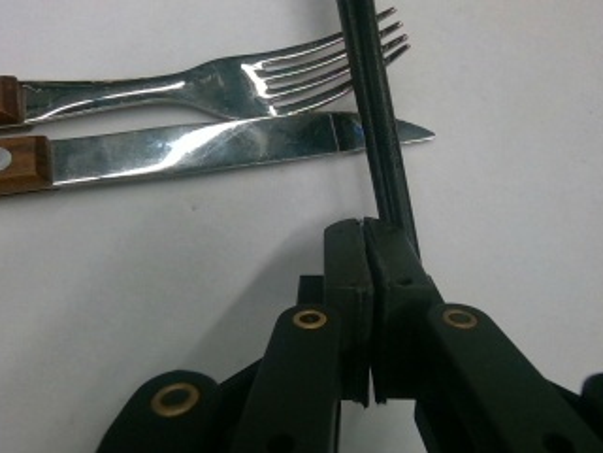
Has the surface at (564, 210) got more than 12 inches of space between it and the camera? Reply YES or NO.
NO
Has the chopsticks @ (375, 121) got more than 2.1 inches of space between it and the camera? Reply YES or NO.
YES
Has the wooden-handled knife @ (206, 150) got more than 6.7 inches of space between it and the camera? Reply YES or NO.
NO
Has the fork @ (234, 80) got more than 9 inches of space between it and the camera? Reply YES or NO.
NO
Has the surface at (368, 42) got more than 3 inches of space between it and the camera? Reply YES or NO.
YES
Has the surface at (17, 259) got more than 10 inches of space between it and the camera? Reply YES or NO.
NO
